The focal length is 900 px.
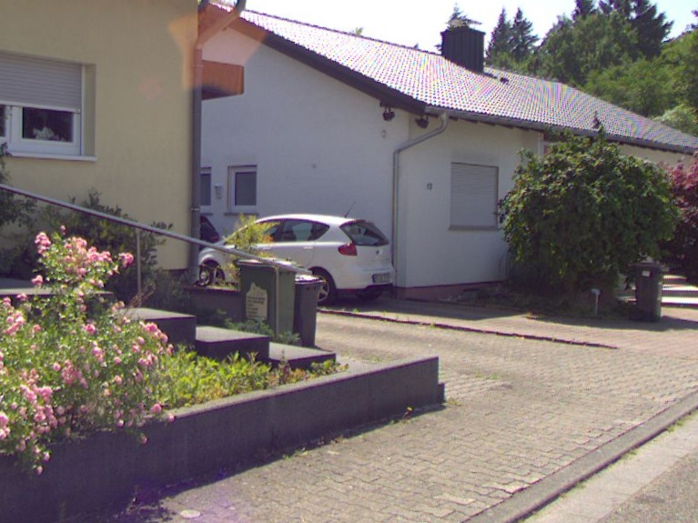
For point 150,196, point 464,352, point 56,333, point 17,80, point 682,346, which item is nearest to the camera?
point 56,333

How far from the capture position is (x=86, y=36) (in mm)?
8878

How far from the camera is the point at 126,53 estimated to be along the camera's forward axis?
9.28m

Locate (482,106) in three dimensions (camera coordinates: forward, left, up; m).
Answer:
(18.42, -2.49, 2.90)

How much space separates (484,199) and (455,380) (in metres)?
11.6

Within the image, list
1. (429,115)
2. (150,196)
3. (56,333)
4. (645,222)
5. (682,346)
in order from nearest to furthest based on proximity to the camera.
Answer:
(56,333), (150,196), (682,346), (645,222), (429,115)

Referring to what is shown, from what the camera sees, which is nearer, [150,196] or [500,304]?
[150,196]

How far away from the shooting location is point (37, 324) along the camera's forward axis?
4657mm

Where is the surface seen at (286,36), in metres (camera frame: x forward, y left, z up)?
(18.92, 1.31, 4.52)

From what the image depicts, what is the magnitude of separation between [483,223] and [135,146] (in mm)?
11977

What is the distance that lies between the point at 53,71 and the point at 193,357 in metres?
3.96

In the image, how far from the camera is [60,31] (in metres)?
8.60

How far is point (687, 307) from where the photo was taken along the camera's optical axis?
60.8 feet

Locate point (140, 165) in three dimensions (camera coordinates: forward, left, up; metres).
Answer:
(9.52, 2.23, 0.99)

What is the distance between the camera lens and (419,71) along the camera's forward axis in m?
20.9

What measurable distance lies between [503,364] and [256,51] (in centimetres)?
1178

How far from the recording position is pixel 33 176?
27.7 feet

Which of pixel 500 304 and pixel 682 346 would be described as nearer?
pixel 682 346

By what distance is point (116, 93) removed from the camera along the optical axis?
9213 mm

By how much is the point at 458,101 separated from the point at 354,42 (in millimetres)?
4949

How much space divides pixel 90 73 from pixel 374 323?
643 cm

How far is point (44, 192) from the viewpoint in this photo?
852 centimetres

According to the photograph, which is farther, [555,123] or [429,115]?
[555,123]
